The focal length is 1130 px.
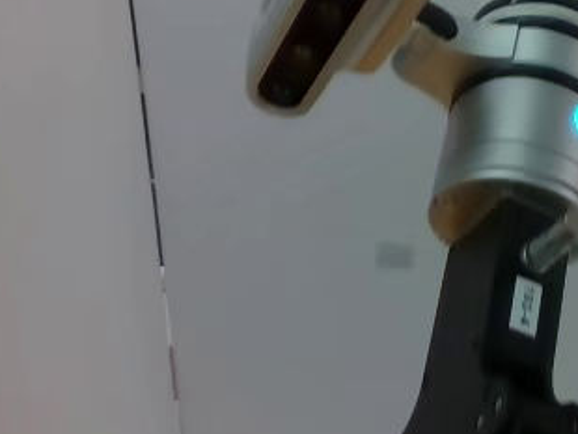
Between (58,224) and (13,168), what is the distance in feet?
0.204

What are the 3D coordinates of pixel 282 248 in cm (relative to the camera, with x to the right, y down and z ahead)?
(-0.5, 2.6, 91.9)

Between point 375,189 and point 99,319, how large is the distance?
0.232m

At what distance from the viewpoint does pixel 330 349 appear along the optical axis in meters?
0.902

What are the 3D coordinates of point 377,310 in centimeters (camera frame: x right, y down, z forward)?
(6.9, 7.3, 88.9)

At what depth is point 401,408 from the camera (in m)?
0.878

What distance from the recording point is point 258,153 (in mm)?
927

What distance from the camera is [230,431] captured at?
0.929 metres

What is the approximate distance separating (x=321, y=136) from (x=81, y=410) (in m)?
0.278

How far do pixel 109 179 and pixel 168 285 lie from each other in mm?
108

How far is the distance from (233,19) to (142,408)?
32.1 centimetres

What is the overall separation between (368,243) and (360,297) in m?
0.043

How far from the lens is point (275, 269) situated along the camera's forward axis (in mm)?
920

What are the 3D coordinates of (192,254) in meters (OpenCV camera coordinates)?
(-0.078, 0.031, 0.944)

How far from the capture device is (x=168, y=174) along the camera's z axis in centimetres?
95.1

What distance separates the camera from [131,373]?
895mm

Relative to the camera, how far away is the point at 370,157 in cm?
89.5

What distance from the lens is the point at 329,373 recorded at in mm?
902
